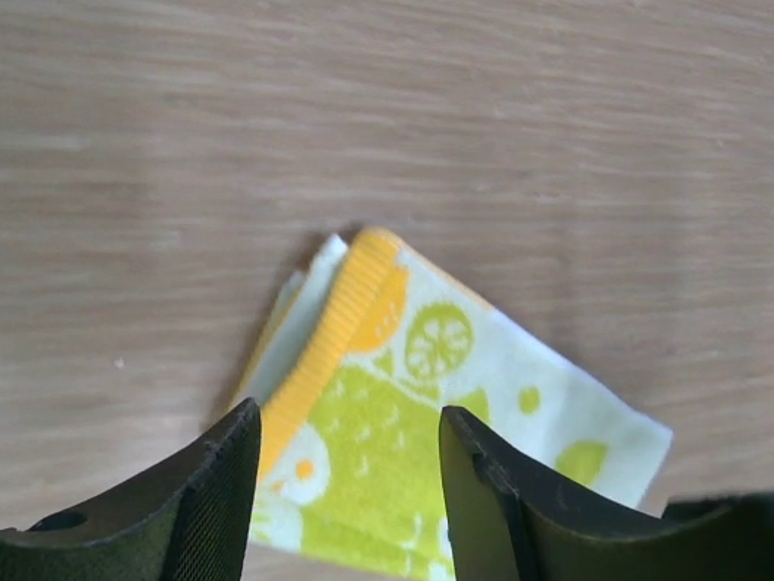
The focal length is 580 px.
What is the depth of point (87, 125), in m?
0.212
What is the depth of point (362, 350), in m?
0.244
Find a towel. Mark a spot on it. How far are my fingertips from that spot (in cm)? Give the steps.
Where the fingertips would meet: at (354, 416), depth: about 14.9 cm
Towel: at (373, 341), depth: about 24.7 cm
Forward = object depth - fingertip depth = 24.7 - 14.9 = 9.8 cm
Right of the fingertips: about 0.6 cm
Down from the fingertips: about -2.0 cm
Distance = sqrt(forward^2 + right^2 + down^2) = sqrt(9.8^2 + 0.6^2 + (-2.0)^2) = 10.0 cm
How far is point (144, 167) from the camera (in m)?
0.221
